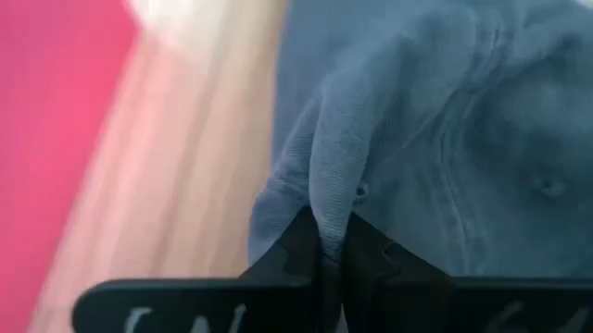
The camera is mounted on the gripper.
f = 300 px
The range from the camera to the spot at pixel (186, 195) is 0.15m.
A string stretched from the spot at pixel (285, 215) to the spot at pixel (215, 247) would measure 0.05m.
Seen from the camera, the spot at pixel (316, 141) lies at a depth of 0.10m.
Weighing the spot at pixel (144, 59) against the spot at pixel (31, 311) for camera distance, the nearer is the spot at pixel (31, 311).
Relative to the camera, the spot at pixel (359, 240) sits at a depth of 0.08m.
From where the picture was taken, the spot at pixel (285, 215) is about 0.11m away.
